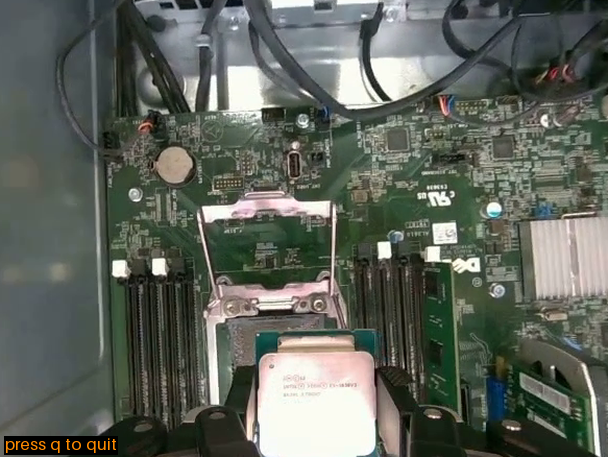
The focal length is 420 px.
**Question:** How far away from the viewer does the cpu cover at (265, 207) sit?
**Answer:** 8.9 inches.

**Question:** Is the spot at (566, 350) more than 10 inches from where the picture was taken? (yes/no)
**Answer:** No.

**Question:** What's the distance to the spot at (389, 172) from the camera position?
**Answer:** 9.0 inches.

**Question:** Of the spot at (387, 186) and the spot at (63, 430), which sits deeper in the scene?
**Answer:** The spot at (387, 186).

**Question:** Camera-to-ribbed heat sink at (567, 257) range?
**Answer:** 8.7 inches.

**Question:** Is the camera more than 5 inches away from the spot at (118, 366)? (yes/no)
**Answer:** Yes.

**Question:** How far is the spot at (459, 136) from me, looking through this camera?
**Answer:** 9.1 inches.

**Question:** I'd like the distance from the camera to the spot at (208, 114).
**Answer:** 9.0 inches.

